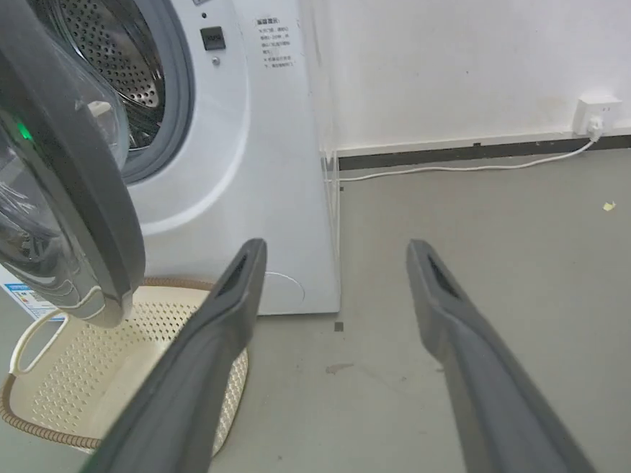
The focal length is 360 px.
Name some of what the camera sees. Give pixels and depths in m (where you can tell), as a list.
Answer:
- cream perforated basket (112, 356): 0.627 m
- white washing machine (242, 154): 0.434 m
- door (84, 190)

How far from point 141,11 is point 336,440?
58.1 cm

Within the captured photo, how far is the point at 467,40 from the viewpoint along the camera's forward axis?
807 mm

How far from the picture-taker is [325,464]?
1.585ft

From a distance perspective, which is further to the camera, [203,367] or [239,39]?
[239,39]

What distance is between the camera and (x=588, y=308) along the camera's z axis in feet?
1.97

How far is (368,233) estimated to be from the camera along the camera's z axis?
831 millimetres

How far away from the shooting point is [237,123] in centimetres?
42.7

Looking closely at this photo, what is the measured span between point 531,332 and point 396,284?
0.25 m

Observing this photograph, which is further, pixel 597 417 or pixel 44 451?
pixel 44 451

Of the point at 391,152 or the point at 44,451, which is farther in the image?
the point at 391,152

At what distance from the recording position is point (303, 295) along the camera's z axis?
23.84 inches

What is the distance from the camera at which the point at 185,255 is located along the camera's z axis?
0.56 metres

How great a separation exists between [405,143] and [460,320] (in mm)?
973

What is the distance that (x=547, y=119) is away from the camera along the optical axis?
919 mm

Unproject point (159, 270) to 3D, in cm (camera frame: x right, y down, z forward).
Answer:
(-25.3, 5.5, 57.9)

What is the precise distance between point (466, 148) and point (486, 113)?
4.09 inches

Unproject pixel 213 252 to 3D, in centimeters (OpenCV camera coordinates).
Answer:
(-15.6, 2.4, 54.7)
